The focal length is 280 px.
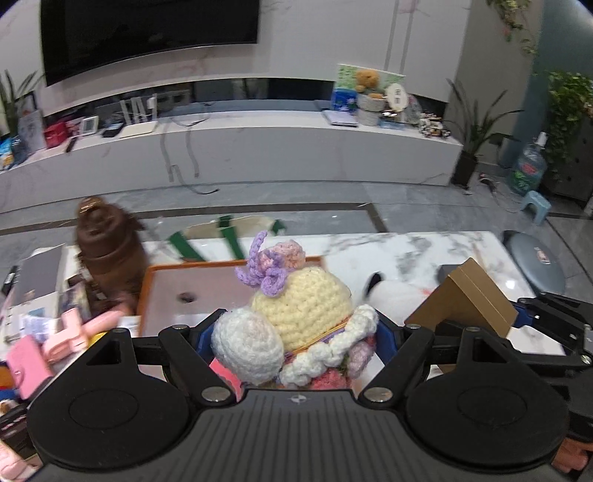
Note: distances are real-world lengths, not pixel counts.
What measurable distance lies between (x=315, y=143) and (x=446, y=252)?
36.74 inches

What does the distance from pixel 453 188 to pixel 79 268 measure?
6.209ft

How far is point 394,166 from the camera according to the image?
4.689 feet

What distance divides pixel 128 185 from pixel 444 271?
144.8 centimetres

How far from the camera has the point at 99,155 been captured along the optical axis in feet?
3.553

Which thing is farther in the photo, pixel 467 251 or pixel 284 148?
pixel 284 148

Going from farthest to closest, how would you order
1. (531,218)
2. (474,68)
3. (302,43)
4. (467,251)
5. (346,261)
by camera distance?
1. (531,218)
2. (474,68)
3. (302,43)
4. (467,251)
5. (346,261)

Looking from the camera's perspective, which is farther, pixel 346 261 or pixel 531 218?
pixel 531 218

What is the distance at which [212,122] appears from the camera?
119.8 centimetres

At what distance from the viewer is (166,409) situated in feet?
0.168

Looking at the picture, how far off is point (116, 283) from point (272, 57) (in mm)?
1305

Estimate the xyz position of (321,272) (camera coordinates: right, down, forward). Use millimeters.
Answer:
(11, 11, 124)

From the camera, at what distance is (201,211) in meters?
1.203

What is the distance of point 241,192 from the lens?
132.0 centimetres

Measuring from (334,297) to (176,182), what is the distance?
1387mm

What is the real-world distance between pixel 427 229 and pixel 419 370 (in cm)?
132.9

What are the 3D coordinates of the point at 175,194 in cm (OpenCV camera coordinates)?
(-61.0, -27.1, 127.7)

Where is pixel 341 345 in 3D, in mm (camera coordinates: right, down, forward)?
(17, 38, 103)

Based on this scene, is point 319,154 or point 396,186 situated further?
point 396,186

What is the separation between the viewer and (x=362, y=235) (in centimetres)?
54.9

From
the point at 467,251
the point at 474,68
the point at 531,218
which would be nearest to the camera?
the point at 467,251

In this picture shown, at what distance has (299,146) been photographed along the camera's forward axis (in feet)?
4.195

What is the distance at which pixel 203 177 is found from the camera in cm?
131.0
